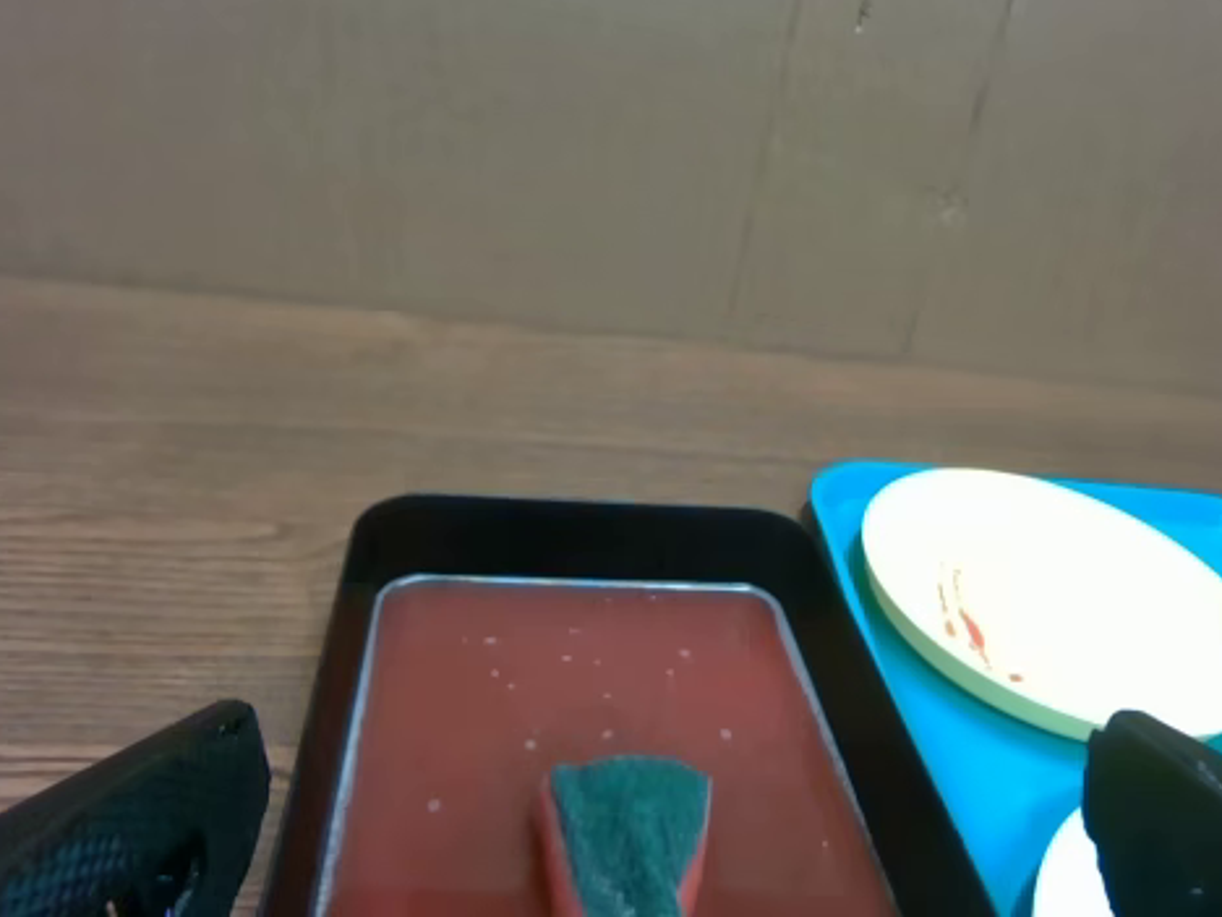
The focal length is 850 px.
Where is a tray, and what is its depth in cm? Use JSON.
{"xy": [500, 552], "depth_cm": 35.1}
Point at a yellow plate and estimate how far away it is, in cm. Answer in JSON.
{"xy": [1074, 617], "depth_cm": 40.8}
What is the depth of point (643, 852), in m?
0.234
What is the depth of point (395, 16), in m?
0.490
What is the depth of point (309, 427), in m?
0.445
